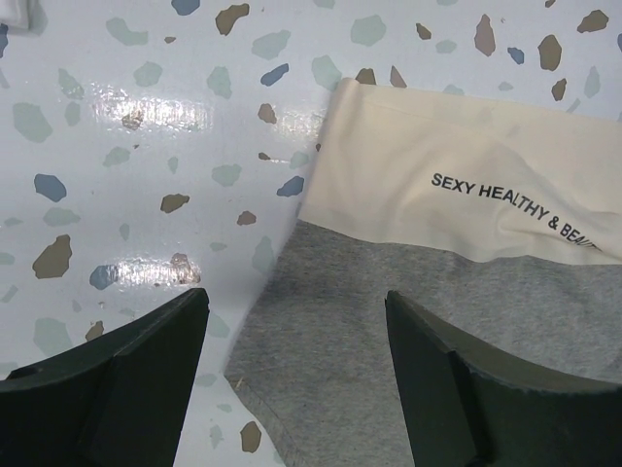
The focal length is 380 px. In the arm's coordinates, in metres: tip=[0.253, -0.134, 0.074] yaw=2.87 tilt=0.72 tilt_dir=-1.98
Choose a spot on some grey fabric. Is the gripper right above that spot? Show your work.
Grey fabric: at (309, 369)
Going straight down, the gripper lands at: (287, 266)
Offset right in the picture ~ 0.013 m
Offset up in the picture ~ -0.061 m
Picture right, in the arm's axes = (cos(yaw), sin(yaw)) = (cos(2.87), sin(2.87)) = (-0.963, 0.268)
Picture up, in the arm's axes = (-sin(yaw), cos(yaw)) = (-0.268, -0.963)
Move = offset right * picture right + offset up * picture up = 0.013 * (-0.963, 0.268) + (-0.061) * (-0.268, -0.963) = (0.004, 0.062) m
Goal = tip + move = (0.253, -0.134) + (0.004, 0.062) = (0.257, -0.072) m
Length of the move = sqrt(0.004**2 + 0.062**2) = 0.062 m
Lined up (within 0.02 m)? 0.062 >= 0.02, so no
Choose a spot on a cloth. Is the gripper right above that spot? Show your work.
Cloth: at (473, 206)
Going straight down, the gripper lands at: (287, 266)
Offset right in the picture ~ 0.104 m
Offset up in the picture ~ 0.034 m
Picture right, in the arm's axes = (cos(yaw), sin(yaw)) = (cos(2.87), sin(2.87)) = (-0.963, 0.268)
Picture up, in the arm's axes = (-sin(yaw), cos(yaw)) = (-0.268, -0.963)
Move = offset right * picture right + offset up * picture up = 0.104 * (-0.963, 0.268) + 0.034 * (-0.268, -0.963) = (-0.109, -0.005) m
Goal = tip + move = (0.253, -0.134) + (-0.109, -0.005) = (0.144, -0.139) m
Length of the move = sqrt((-0.109)**2 + (-0.005)**2) = 0.109 m
Lined up (within 0.02 m)? 0.109 >= 0.02, so no
